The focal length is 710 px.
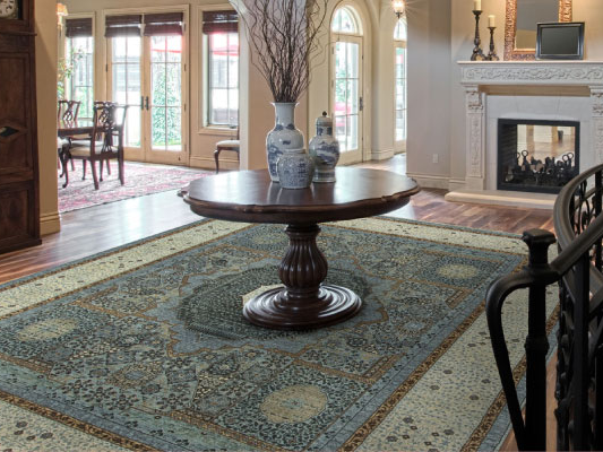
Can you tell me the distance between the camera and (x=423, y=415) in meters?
2.84

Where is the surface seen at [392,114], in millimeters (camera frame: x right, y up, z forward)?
(1506, 1854, 11775)

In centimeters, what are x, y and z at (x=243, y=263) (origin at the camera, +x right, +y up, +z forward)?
(-42, -28, 519)

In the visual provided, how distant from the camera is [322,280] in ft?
13.9

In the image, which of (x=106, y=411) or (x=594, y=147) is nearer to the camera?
(x=106, y=411)

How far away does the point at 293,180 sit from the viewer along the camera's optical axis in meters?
3.97

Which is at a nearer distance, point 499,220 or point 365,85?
point 499,220

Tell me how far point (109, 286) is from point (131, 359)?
4.25 feet

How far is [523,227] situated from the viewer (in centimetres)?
641

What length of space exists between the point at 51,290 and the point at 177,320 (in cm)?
106

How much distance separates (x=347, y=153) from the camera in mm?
10845

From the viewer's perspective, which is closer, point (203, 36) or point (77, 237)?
point (77, 237)

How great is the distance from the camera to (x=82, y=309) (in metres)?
4.20

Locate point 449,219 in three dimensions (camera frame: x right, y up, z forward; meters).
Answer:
(1.43, 0.06, 6.81)

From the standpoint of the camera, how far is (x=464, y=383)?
312 centimetres

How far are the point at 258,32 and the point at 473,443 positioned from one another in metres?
6.69

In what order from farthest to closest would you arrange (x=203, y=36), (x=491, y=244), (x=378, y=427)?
(x=203, y=36)
(x=491, y=244)
(x=378, y=427)

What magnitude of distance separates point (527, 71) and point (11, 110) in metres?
4.96

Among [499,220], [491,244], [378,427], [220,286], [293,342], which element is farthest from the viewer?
[499,220]

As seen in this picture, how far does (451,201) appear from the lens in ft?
25.6

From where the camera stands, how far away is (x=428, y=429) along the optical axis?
107 inches

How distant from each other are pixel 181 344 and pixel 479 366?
1.48 metres

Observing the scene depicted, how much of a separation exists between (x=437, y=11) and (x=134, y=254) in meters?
4.92
